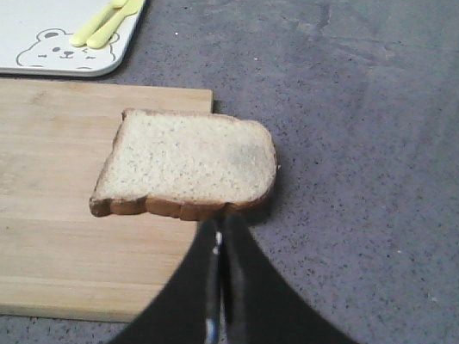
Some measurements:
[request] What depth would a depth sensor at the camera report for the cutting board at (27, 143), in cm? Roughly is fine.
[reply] 38 cm
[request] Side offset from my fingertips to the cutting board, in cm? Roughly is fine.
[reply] left by 17 cm
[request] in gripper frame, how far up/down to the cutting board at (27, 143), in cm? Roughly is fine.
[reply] down by 7 cm
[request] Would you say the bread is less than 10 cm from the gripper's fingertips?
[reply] no
